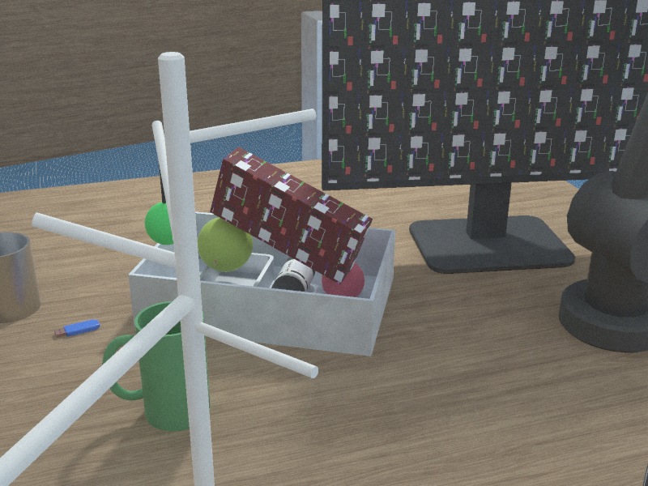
The monitor at column 479, row 109: more than 2 meters from the lens or not? Reply YES or NO.
Answer: NO
Say how far the monitor at column 479, row 109 is from the spot at column 471, row 365.
Answer: About 0.383 meters apart.
Checking: how far is the mug at column 17, row 278 from my camera right now?
Answer: Roughly 0.996 meters from the viewpoint.
